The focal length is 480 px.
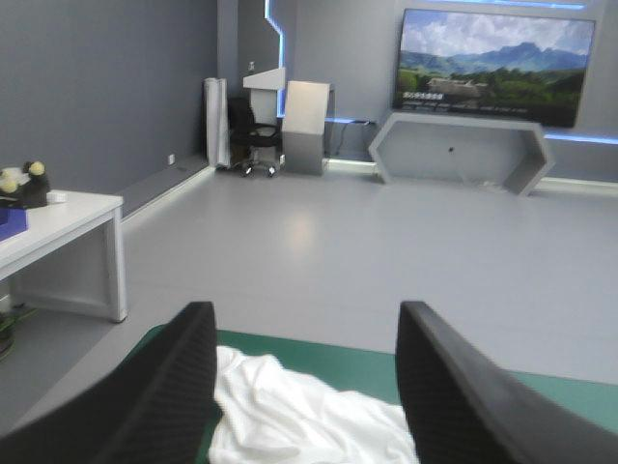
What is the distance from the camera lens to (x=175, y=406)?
0.088m

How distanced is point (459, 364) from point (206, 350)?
5.4 cm

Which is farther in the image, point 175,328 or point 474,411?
point 175,328

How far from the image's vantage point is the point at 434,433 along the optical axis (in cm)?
9.2

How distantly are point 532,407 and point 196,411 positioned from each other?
6.5cm

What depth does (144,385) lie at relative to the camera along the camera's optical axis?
7.8cm

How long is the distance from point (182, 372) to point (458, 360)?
0.169 feet

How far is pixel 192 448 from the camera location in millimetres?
100

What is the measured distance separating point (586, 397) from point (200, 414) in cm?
68.7

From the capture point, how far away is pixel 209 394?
4.41 inches

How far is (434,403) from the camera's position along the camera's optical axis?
0.092 m

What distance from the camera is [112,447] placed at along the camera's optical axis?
6.1 centimetres

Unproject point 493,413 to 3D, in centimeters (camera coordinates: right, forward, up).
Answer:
(2.8, 7.1, -3.0)

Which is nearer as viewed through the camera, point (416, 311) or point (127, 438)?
point (127, 438)

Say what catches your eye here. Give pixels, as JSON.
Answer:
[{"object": "T-shirt", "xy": [309, 417]}]

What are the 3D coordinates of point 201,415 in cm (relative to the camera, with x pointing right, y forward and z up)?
(-2.3, 10.5, -4.5)

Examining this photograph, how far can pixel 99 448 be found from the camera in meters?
0.061
